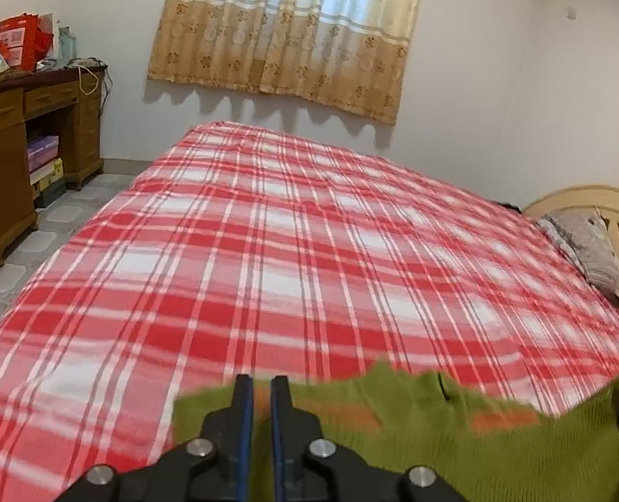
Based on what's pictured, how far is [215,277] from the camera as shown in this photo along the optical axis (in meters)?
0.336

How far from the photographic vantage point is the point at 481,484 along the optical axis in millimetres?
194

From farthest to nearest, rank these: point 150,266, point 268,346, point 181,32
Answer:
point 181,32
point 150,266
point 268,346

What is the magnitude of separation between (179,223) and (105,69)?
1910mm

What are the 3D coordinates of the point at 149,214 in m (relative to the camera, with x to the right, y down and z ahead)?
(-0.225, -0.058, 0.419)

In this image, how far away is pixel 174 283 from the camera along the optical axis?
307mm

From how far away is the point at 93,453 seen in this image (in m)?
0.140

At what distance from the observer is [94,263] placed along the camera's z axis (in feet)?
0.999

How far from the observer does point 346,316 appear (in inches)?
13.91

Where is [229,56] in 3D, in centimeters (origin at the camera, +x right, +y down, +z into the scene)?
(-41.1, -116.9, 161.1)

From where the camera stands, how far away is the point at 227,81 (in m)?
1.697

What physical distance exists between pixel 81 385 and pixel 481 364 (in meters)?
0.434

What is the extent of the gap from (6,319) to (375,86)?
205.2 centimetres

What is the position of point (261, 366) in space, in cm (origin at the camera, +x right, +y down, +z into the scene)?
(-4.0, 9.7, 25.7)

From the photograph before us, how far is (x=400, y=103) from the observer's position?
1.891 m

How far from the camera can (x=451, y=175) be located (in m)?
2.156

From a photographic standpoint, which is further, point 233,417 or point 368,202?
point 368,202

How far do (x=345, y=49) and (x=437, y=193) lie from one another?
118.1 centimetres

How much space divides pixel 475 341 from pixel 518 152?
87.57 inches

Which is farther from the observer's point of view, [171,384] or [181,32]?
[181,32]

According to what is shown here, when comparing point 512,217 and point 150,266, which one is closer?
point 150,266

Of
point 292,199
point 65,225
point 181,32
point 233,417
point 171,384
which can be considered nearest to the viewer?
point 233,417

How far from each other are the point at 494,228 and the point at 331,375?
94.5cm
